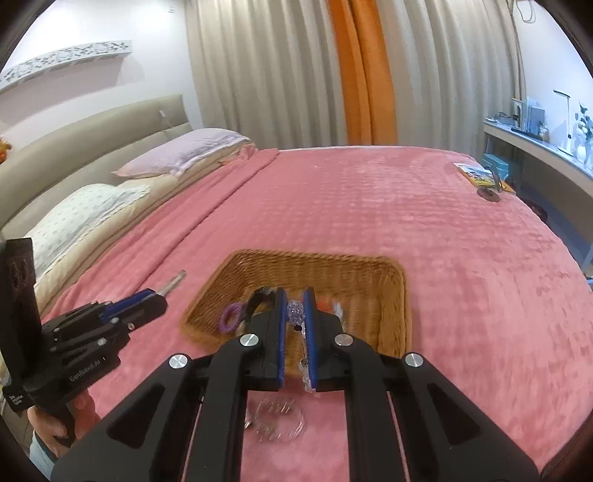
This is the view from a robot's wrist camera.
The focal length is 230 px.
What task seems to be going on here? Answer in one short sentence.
Small accessories are being picked up and put into a basket on a bed.
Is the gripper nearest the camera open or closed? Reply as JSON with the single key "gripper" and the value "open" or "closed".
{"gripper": "closed"}
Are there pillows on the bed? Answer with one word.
Yes
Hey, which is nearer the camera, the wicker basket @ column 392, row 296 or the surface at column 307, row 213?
The wicker basket @ column 392, row 296
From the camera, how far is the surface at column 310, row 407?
About 21.2 centimeters
